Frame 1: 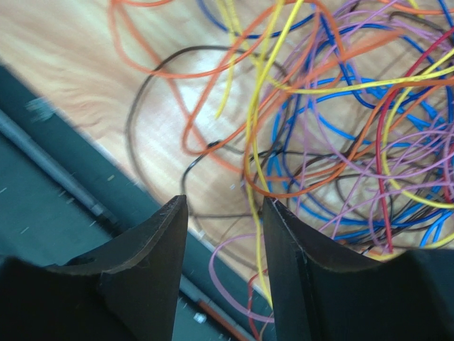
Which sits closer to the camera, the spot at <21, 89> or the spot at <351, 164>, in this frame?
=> the spot at <351, 164>
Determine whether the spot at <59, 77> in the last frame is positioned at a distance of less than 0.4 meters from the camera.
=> yes
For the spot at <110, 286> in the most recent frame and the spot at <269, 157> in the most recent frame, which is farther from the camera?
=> the spot at <269, 157> in the most recent frame
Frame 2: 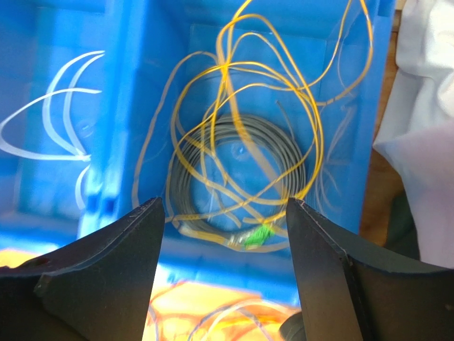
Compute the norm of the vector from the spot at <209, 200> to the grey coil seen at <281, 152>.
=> 0.080 meters
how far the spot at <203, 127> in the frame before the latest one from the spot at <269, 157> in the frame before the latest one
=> 0.042 meters
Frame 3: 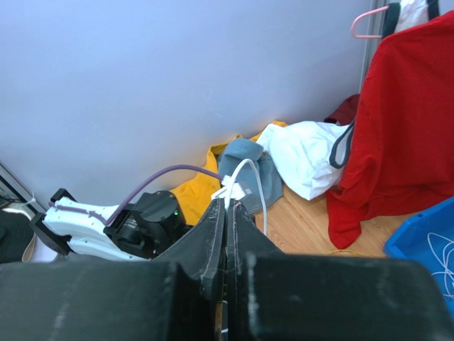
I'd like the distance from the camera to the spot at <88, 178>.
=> 0.772 meters
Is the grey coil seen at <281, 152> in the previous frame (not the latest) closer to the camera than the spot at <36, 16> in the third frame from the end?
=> no
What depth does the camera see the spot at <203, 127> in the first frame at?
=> 0.176 meters
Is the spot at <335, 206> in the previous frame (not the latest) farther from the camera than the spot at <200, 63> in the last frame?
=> no
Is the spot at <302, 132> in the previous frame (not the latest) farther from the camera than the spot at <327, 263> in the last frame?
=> yes
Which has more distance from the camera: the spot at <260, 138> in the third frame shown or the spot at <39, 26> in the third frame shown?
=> the spot at <260, 138> in the third frame shown
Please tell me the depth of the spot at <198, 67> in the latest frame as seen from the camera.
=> 0.716 meters
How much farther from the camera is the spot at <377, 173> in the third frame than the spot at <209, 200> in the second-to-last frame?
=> 0.285 meters
